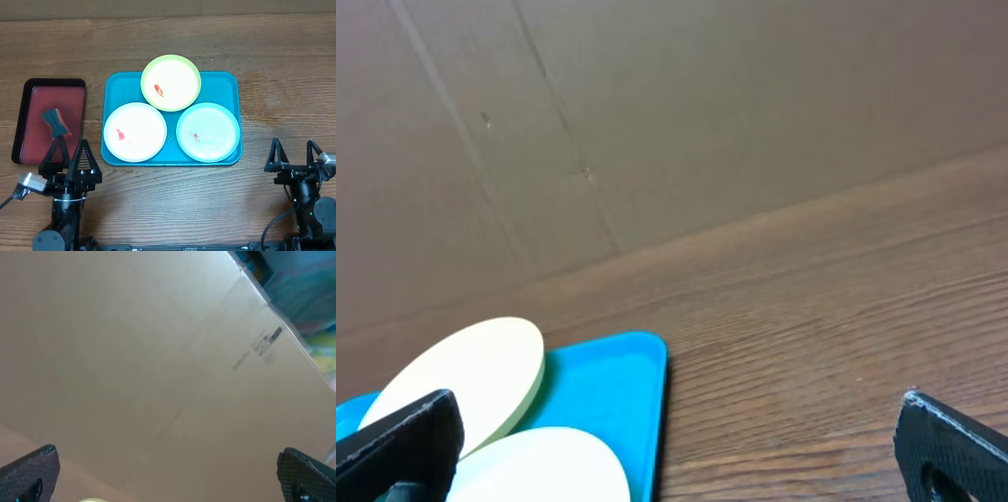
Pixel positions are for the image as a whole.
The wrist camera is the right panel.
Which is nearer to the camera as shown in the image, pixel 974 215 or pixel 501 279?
pixel 974 215

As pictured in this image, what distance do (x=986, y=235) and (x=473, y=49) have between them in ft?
1.937

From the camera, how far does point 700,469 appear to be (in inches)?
11.62

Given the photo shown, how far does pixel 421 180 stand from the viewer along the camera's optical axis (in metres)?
0.631

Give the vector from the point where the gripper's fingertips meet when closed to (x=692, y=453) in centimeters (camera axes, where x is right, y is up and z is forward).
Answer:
(1.3, -10.4, 21.4)

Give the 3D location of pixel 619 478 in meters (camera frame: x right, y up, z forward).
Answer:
(-0.032, -0.141, 0.280)

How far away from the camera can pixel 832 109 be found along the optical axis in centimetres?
54.4

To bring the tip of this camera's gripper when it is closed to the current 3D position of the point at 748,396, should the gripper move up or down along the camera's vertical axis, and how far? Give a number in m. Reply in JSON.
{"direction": "down", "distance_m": 0.074}

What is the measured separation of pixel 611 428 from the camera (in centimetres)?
35.1

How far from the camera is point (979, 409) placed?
26.6 cm

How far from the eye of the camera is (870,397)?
0.981 feet

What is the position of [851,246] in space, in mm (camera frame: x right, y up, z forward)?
(186, 5, 467)

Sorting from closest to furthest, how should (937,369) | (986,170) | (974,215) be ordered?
(937,369)
(974,215)
(986,170)

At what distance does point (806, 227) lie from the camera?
53.7 centimetres

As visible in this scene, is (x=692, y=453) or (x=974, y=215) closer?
(x=692, y=453)

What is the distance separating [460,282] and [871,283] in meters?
0.587

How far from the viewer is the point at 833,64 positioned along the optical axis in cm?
52.1

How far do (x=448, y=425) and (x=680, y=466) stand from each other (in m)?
0.244

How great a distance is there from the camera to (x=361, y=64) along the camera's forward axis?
0.565m

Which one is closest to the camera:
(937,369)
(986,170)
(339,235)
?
(937,369)

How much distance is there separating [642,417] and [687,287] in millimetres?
186

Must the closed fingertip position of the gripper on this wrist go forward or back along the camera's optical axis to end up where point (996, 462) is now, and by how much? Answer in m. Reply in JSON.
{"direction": "back", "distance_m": 0.029}

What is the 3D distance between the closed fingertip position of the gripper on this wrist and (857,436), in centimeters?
23.0

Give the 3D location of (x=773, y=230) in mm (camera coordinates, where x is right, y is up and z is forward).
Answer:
(126, 25, 560)

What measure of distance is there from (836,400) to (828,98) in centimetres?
37.6

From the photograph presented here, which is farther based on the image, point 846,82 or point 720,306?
point 846,82

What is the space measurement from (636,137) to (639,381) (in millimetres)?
320
